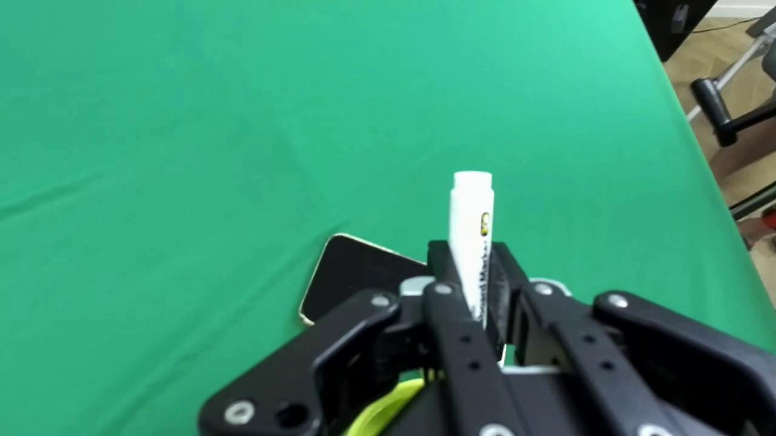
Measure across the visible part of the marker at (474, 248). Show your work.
True span ≈ 1.4 cm
Edge pixels: (450, 247), (490, 249)
Apparent span = √((490 - 450)² + (249 - 247)²) = 40 px
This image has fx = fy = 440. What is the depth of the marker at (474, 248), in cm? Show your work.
Distance = focal length · true span / apparent span = 440 · 1.4 / 40 = 15.4 cm
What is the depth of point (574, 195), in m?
0.408
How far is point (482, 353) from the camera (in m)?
0.093
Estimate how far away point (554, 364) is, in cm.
10.5
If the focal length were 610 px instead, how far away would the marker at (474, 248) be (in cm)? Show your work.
Distance = focal length · true span / apparent span = 610 · 1.4 / 40 = 21.4 cm
